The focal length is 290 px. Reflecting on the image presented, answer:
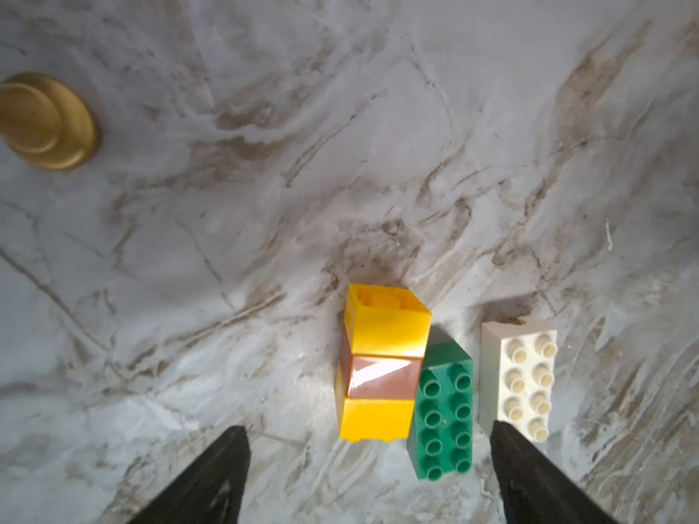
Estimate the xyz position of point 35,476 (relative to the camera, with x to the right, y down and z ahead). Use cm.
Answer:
(-15.0, 9.7, 14.8)

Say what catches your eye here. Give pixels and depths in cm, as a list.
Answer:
- yellow-brown-yellow stick (381, 363): 12.2 cm

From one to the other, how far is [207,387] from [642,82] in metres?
0.259

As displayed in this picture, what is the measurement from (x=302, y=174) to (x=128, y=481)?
0.169 meters

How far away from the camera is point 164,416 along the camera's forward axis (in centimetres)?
14.9

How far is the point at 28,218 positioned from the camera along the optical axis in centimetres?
12.5

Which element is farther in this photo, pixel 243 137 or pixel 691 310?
pixel 691 310

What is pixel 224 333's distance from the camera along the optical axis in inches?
5.66

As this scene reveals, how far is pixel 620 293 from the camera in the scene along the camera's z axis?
0.165m

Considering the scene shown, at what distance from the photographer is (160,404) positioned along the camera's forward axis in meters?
0.148

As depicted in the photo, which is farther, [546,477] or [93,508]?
[93,508]

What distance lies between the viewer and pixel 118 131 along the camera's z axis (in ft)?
0.402

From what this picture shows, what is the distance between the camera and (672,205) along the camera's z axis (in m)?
0.157

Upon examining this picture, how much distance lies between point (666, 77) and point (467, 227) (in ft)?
0.403

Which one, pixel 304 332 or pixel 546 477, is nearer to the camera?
pixel 546 477

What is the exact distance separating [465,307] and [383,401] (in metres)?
0.066

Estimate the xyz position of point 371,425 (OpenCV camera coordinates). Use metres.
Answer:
(0.010, 0.068, 0.128)

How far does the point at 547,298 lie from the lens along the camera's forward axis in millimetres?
161
